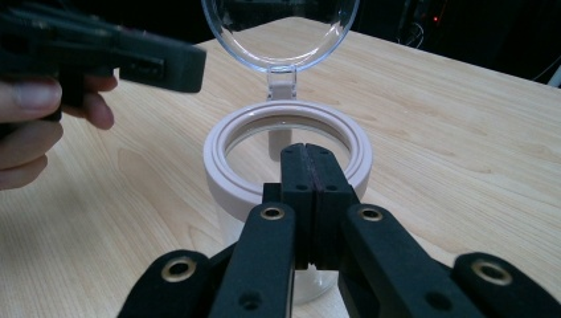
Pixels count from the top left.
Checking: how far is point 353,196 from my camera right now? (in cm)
About 8.2cm
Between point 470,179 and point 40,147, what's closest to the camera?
Point 40,147
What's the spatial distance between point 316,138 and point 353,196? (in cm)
About 8.6cm
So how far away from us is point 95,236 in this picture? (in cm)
About 20.6cm
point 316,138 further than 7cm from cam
Yes
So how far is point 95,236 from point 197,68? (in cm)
About 14.7cm
